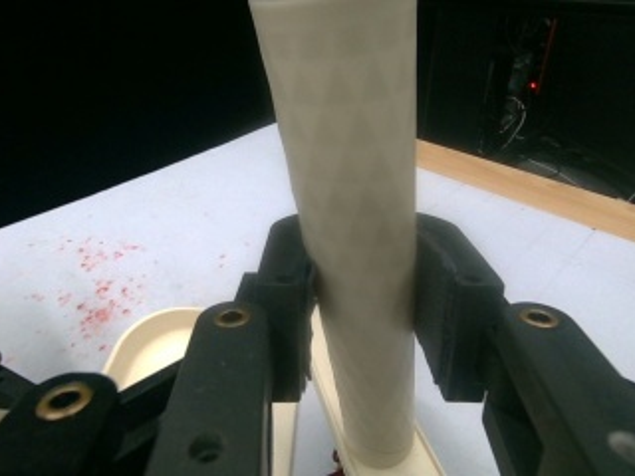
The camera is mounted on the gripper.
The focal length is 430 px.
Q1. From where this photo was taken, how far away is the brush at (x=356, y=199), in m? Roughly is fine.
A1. 0.07 m

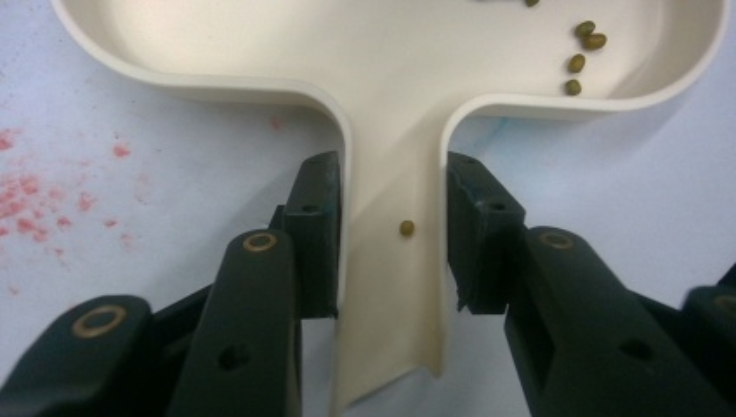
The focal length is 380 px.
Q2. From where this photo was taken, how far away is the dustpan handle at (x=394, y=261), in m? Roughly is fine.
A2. 0.10 m

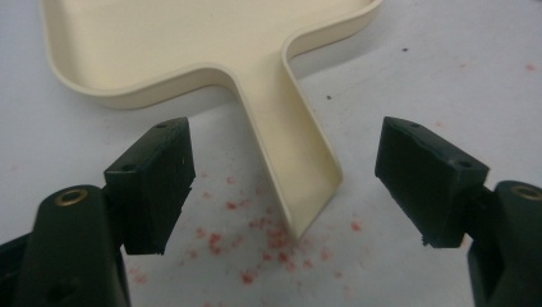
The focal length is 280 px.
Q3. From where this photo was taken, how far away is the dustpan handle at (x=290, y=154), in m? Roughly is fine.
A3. 0.13 m

